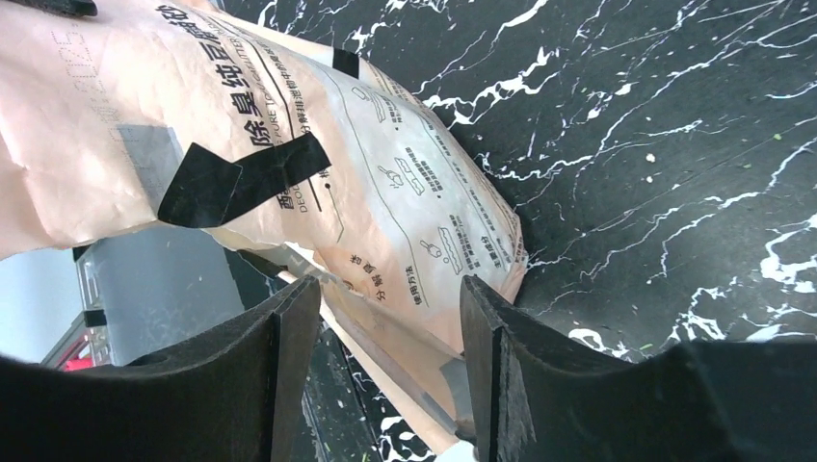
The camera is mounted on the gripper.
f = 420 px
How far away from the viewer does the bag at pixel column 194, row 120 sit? 6 inches
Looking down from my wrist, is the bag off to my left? yes
